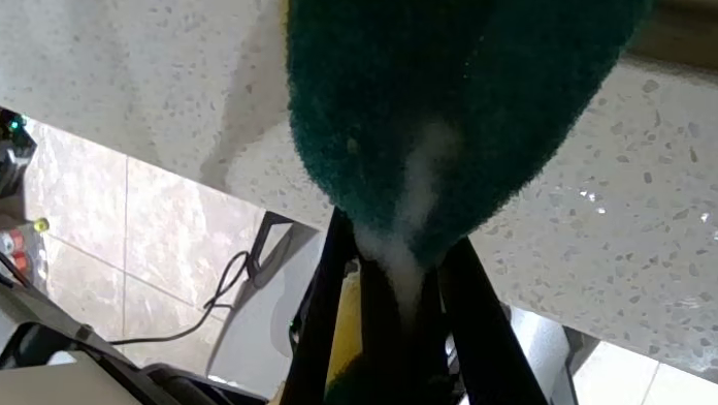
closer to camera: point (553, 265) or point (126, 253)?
Point (553, 265)
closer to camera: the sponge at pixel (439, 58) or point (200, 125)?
The sponge at pixel (439, 58)
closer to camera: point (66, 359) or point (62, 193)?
Point (66, 359)
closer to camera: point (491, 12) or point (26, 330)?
Point (491, 12)
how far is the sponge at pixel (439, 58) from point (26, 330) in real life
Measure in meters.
0.478 m
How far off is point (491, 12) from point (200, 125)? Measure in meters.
0.251 m
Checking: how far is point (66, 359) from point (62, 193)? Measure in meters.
1.425 m
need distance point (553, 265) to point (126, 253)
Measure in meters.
1.570 m
